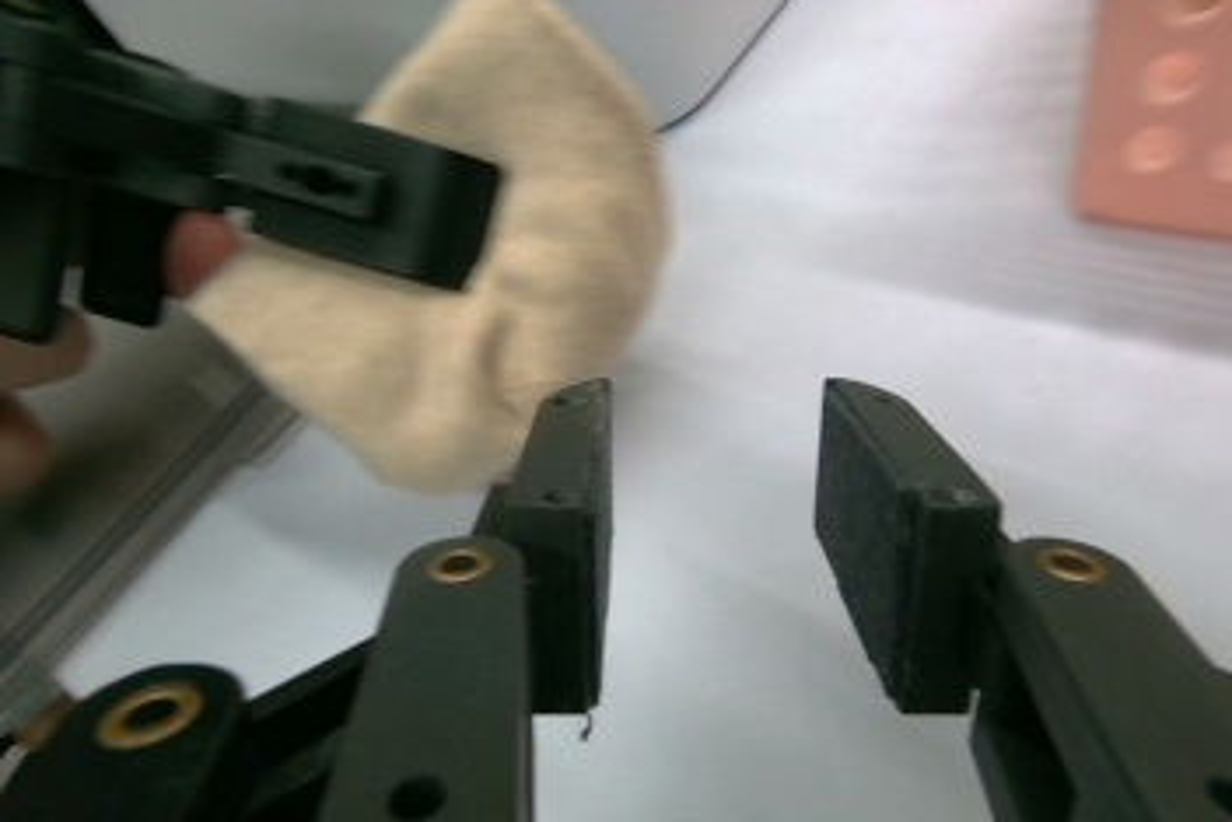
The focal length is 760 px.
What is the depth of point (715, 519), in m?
0.147
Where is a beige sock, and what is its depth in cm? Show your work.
Location: (418, 369)
Edges: (323, 422), (623, 80)
Size in pixels = sqrt((623 - 323)**2 + (422 - 80)**2) = 455 px
Real size ~ 8.1 cm
Depth = focal length * real size / size in pixels = 760 * 8.1 / 455 = 13.5 cm
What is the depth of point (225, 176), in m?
0.123
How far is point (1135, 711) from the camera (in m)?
0.053
